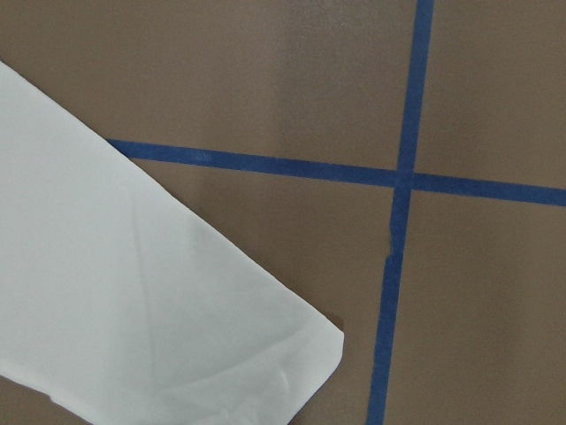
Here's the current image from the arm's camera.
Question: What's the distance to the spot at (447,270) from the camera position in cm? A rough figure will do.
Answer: 24 cm

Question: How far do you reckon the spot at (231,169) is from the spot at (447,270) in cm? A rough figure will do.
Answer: 14 cm

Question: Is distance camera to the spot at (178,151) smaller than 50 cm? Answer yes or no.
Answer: yes

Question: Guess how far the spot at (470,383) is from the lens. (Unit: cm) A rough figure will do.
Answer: 24 cm

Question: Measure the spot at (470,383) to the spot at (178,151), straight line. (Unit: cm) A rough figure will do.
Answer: 22 cm

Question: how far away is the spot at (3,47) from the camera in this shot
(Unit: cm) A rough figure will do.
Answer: 26 cm

